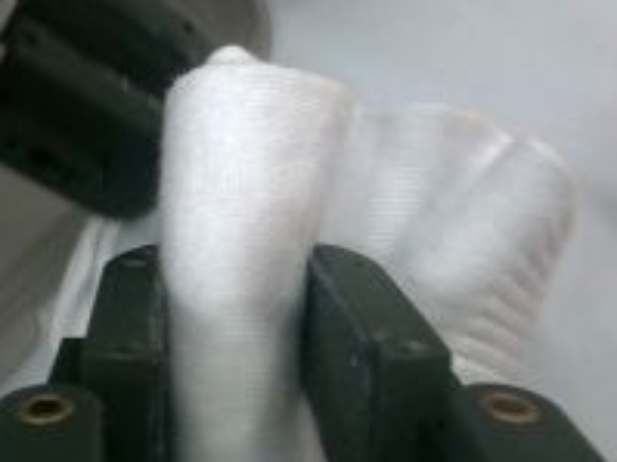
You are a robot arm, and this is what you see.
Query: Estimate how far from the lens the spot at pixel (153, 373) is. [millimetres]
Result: That's 72 millimetres.
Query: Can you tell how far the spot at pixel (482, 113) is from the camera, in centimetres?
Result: About 16.2 centimetres from the camera.
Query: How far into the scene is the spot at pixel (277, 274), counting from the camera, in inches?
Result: It's about 3.6 inches away.
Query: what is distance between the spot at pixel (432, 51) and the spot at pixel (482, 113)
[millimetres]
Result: My estimate is 20 millimetres.
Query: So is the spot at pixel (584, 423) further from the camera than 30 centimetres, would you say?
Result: No.
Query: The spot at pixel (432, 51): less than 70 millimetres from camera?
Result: No.
